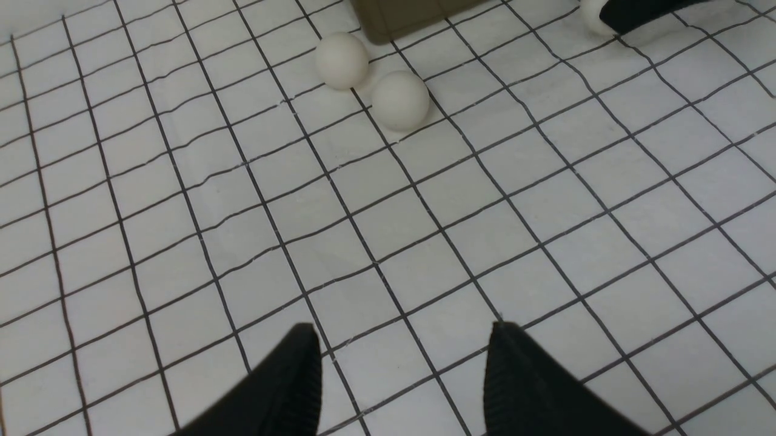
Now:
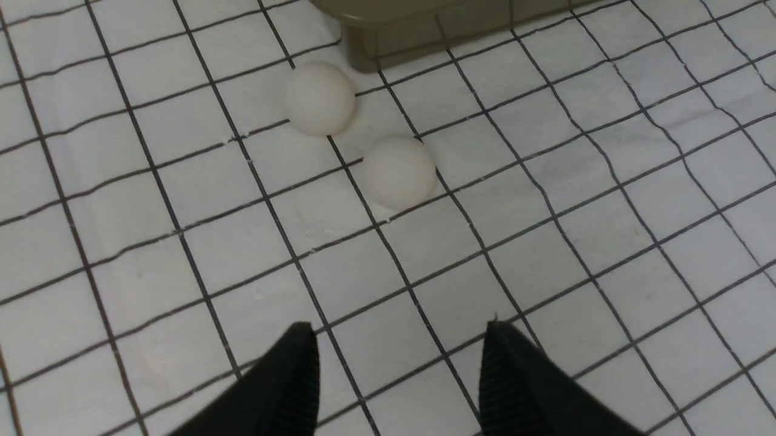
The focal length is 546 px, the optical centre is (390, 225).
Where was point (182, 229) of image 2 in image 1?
[247, 161]
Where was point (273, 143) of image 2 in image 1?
[312, 100]
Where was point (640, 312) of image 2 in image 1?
[614, 188]
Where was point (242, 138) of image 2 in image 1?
[290, 100]
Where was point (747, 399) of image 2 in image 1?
[723, 248]
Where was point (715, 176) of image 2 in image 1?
[686, 78]
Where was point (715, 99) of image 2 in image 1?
[686, 20]
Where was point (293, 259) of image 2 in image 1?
[325, 173]
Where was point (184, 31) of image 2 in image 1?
[250, 38]
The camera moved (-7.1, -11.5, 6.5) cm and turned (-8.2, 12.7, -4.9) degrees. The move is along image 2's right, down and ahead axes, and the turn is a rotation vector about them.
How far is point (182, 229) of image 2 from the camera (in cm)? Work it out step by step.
In image 1: (247, 161)
Lens distortion: small
Corrected for the turn = (247, 161) rotated by (8.2, -12.7, 4.9) degrees = (111, 51)
Disparity in y = 51 − 229 = -178 px
Pixels from centre = 51 − 225 = -174 px
Depth = (focal length × move down − pixels from centre × move ahead) / disparity = (546 × (-11.5) − (-174) × 6.5) / (-178) = (-6279 − (-1131)) / (-178) = -5148 / (-178) = 28.9 cm
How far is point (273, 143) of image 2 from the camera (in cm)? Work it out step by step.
In image 1: (312, 100)
Lens distortion: small
Corrected for the turn = (312, 100) rotated by (8.2, -12.7, 4.9) degrees = (191, -9)
Disparity in y = -9 − 143 = -152 px
Pixels from centre = -9 − 225 = -234 px
Depth = (focal length × move down − pixels from centre × move ahead) / disparity = (546 × (-11.5) − (-234) × 6.5) / (-152) = (-6279 − (-1521)) / (-152) = -4758 / (-152) = 31.3 cm
